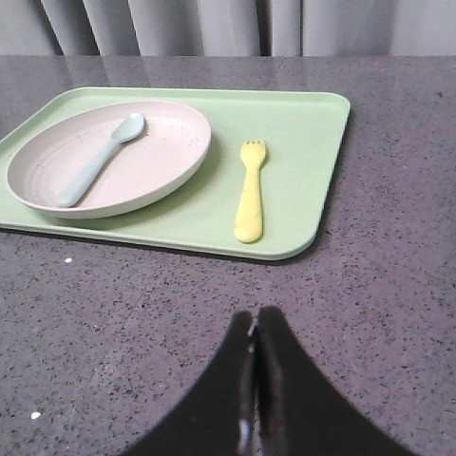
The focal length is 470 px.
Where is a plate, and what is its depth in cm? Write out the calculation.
Pixel: (153, 165)
Edge pixels: (7, 186), (210, 135)
Apparent span = sqrt((210 - 7)^2 + (186 - 135)^2) = 209 px
True span: about 18.8 cm
Depth = focal length * true span / apparent span = 470 * 18.8 / 209 = 42.3 cm
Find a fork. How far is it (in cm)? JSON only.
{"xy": [248, 225], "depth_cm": 37.6}
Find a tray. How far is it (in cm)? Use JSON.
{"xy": [300, 125], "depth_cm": 50.3}
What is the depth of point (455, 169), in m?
0.419
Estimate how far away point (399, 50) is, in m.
0.638
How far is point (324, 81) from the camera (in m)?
0.586
